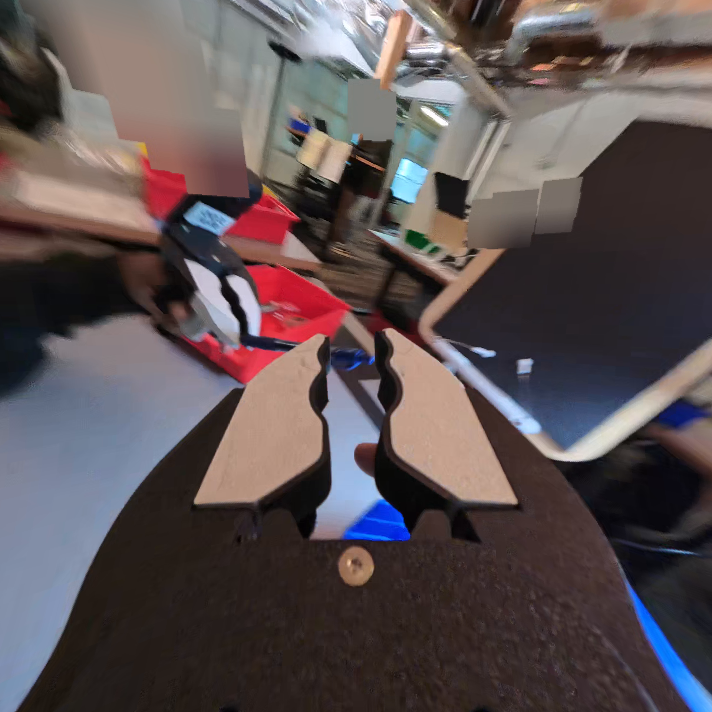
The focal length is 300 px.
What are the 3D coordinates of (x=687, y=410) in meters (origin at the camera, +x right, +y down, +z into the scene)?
(1.320, 0.218, 1.189)

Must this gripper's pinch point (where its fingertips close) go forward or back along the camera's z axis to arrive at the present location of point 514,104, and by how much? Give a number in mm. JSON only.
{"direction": "forward", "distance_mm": 4302}

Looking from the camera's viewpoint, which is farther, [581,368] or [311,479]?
[581,368]

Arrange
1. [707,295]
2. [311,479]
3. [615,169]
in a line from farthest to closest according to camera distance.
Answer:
[615,169], [707,295], [311,479]

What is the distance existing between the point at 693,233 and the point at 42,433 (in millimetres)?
794

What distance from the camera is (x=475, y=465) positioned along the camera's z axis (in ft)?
0.23

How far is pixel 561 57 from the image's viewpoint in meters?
3.20

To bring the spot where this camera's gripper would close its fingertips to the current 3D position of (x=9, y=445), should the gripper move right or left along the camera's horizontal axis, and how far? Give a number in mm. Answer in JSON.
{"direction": "left", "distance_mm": 349}

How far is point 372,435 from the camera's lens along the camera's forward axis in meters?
0.51

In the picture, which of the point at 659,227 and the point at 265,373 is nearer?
the point at 265,373

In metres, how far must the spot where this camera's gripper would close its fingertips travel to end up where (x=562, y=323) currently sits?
0.41

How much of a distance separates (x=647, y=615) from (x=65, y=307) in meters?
0.71

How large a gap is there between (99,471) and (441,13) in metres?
5.08

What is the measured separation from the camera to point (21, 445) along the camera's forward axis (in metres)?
0.30

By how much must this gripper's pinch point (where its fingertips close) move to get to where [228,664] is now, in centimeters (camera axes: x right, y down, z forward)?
(-1.6, 5.0, -10.4)

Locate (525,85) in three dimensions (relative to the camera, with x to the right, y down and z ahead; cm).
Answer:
(228.6, -365.0, 402.5)

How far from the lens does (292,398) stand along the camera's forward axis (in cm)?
9.0

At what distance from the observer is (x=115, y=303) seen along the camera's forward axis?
0.33m

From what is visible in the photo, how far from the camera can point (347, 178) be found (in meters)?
3.31

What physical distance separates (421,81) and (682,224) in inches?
252.54

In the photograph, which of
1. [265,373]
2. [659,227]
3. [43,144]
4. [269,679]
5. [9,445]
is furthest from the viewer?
[43,144]

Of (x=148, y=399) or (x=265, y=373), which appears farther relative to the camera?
(x=148, y=399)

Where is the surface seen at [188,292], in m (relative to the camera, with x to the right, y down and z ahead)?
(-0.145, -0.055, 0.259)

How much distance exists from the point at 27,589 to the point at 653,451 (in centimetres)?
176.5

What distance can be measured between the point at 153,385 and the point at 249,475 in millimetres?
444

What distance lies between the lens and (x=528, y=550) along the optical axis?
0.06 meters

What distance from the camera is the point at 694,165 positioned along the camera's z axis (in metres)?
0.40
